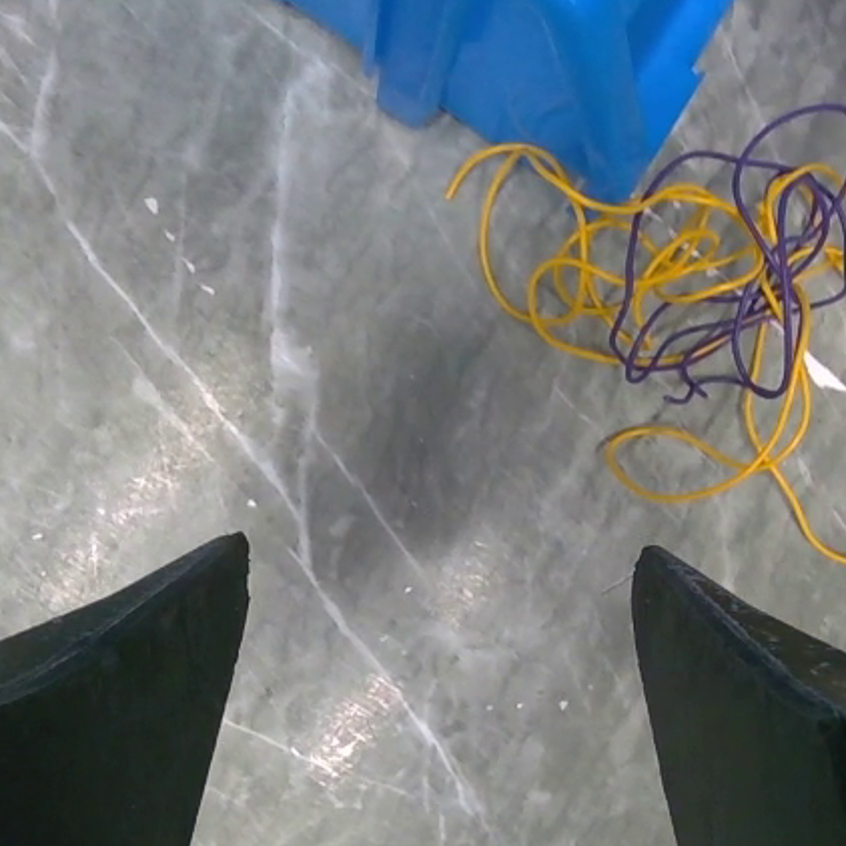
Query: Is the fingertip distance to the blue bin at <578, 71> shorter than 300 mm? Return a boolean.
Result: true
